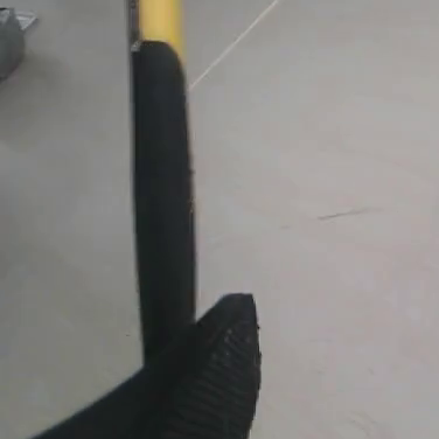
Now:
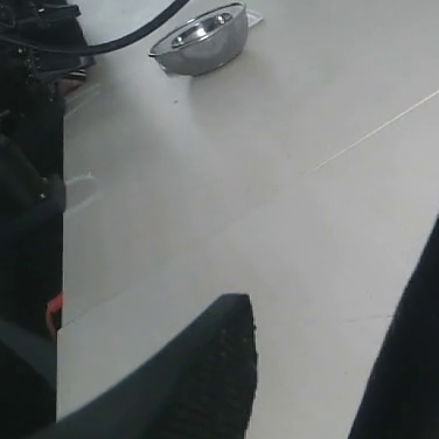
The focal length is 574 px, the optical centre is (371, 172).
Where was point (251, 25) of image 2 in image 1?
[25, 27]
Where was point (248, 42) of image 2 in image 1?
[26, 46]
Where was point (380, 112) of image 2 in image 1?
hidden
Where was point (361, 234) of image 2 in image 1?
hidden
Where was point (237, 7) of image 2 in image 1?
[5, 12]
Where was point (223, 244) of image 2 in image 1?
[55, 239]
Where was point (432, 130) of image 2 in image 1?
[224, 91]
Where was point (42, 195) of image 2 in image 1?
out of view
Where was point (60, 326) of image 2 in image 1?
out of view
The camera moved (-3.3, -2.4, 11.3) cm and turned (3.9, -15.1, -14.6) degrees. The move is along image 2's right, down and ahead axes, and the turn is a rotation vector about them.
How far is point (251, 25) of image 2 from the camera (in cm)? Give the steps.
Same point in image 1: (25, 27)
Lens distortion: small
Corrected for the turn = (25, 27) rotated by (-3.9, 15.1, 14.6) degrees = (245, 26)
Parallax in x = 245 - 251 = -6 px, too small to triangulate
Estimated depth: about 129.7 cm
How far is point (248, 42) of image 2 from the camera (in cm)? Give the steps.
Same point in image 1: (26, 46)
Lens distortion: small
Corrected for the turn = (26, 46) rotated by (-3.9, 15.1, 14.6) degrees = (241, 42)
Parallax in x = 241 - 248 = -7 px, too small to triangulate
Estimated depth: about 120.0 cm
